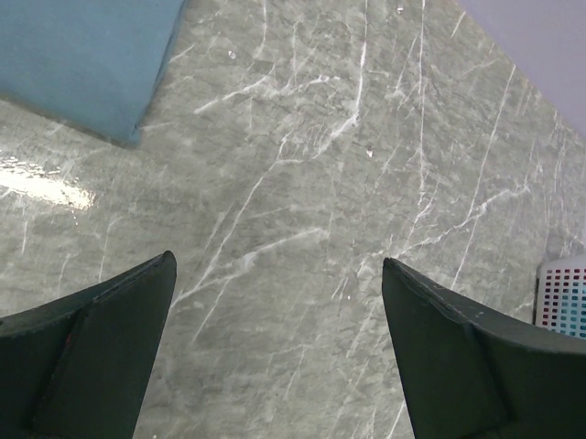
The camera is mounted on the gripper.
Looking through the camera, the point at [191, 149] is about 287 mm away.
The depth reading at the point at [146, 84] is 236 mm.
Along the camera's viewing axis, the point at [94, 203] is 248 mm out.
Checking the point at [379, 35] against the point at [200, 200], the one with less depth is the point at [200, 200].
